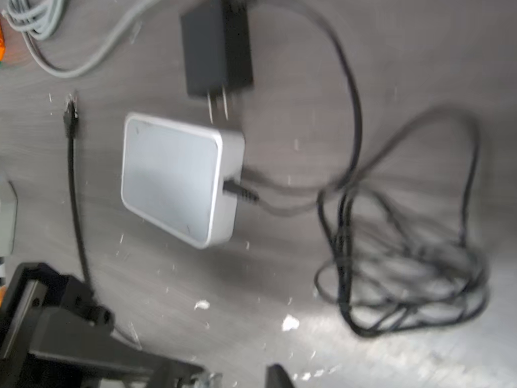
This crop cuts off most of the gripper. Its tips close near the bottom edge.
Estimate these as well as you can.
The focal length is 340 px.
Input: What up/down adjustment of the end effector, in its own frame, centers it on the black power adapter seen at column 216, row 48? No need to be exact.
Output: Up by 0.07 metres
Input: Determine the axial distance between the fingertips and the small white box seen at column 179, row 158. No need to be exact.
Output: ~0.14 metres
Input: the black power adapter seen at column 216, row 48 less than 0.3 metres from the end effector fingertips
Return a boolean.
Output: True
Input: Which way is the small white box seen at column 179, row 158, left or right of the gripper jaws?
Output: Left
